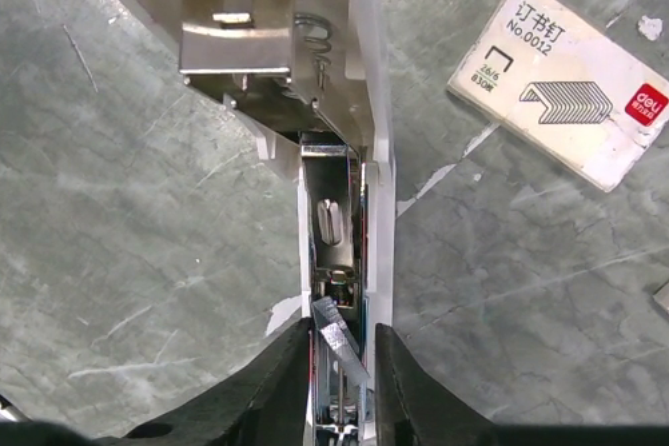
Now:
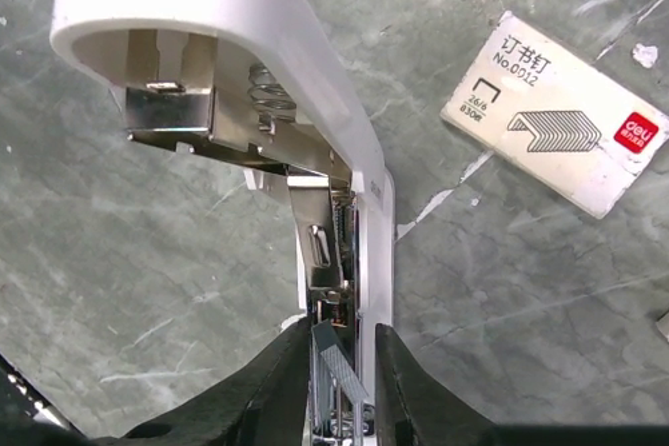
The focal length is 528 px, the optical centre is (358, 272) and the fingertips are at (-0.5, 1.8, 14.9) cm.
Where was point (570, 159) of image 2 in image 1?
[582, 131]
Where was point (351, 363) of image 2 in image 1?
[354, 345]
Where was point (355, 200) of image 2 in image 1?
[366, 174]
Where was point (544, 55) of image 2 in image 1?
[558, 23]
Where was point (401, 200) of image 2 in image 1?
[401, 176]
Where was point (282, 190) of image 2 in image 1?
[294, 161]
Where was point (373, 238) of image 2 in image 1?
[381, 214]
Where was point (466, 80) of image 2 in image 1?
[479, 48]
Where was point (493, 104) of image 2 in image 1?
[505, 74]
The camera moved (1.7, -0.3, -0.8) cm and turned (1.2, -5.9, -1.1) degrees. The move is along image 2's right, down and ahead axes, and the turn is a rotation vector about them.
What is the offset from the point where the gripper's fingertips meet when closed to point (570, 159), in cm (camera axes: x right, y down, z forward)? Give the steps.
In image 1: (582, 131)
Lens distortion: small
With the camera's turn undone = (582, 131) rotated by (-1.2, 5.9, 1.1) degrees = (651, 141)
Disparity in x = 651 − 570 = 81 px
Pixels from centre = 651 − 358 = 293 px
Depth = (focal length × move right − pixels from centre × move ahead) / disparity = (528 × 1.7 − 293 × (-0.8)) / 81 = (897.6 − (-234.4)) / 81 = 1132 / 81 = 14.0 cm
Right of the camera = (x − centre x) × depth / focal length = (570 − 358) × 14.0 / 528 = 5.6 cm
Down from the camera = (y − centre y) × depth / focal length = (159 − 272) × 14.0 / 528 = -3.0 cm
Offset = (right, down, depth) − fingertips = (5.6, -3.0, 14.0) − (-0.5, 1.8, 14.9) = (6.1, -4.8, -0.9) cm
Between the fingers? no
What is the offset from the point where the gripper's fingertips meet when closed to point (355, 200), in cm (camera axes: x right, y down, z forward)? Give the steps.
In image 1: (366, 174)
Lens distortion: small
With the camera's turn undone = (366, 174) rotated by (-1.2, 5.9, 1.1) degrees = (422, 185)
Disparity in x = 422 − 355 = 67 px
Pixels from centre = 422 − 358 = 64 px
Depth = (focal length × move right − pixels from centre × move ahead) / disparity = (528 × 1.7 − 64 × (-0.8)) / 67 = (897.6 − (-51.2)) / 67 = 948.8 / 67 = 14.2 cm
Right of the camera = (x − centre x) × depth / focal length = (355 − 358) × 14.2 / 528 = -0.1 cm
Down from the camera = (y − centre y) × depth / focal length = (200 − 272) × 14.2 / 528 = -1.9 cm
Offset = (right, down, depth) − fingertips = (-0.1, -1.9, 14.2) − (-0.5, 1.8, 14.9) = (0.4, -3.7, -0.7) cm
Between the fingers? no
